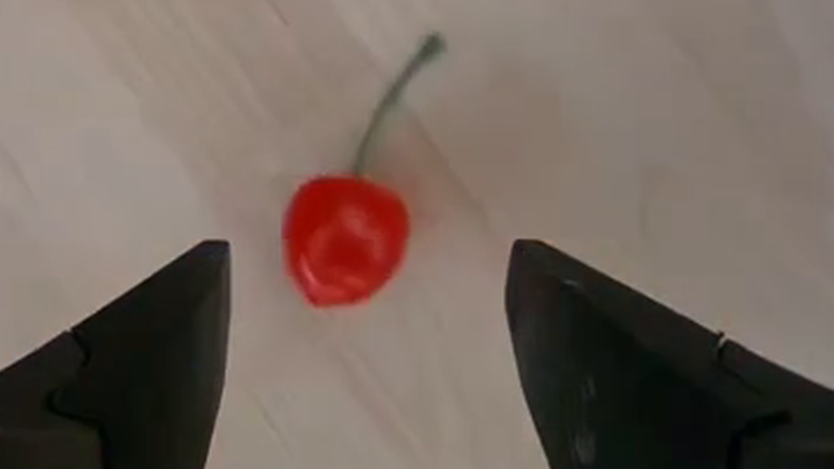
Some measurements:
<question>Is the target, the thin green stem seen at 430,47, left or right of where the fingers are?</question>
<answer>right</answer>
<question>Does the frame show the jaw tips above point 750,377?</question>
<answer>yes</answer>
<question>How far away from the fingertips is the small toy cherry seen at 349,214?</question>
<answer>2.3 centimeters</answer>
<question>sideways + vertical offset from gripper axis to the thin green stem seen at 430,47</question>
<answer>1.3 centimeters right, then 2.4 centimeters up</answer>
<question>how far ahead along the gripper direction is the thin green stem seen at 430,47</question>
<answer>4.2 centimeters</answer>
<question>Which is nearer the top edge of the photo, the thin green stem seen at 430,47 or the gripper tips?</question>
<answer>the thin green stem seen at 430,47</answer>
